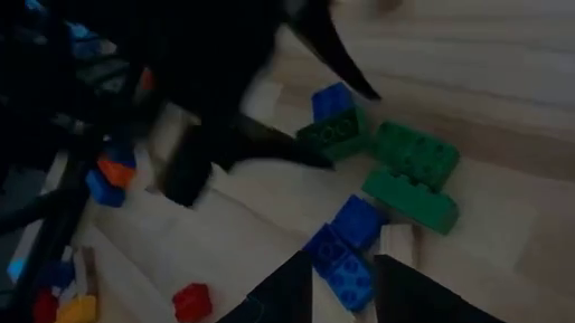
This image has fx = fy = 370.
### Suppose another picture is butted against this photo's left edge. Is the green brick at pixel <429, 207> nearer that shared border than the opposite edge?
no

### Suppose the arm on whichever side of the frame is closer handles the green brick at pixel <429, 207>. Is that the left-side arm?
no

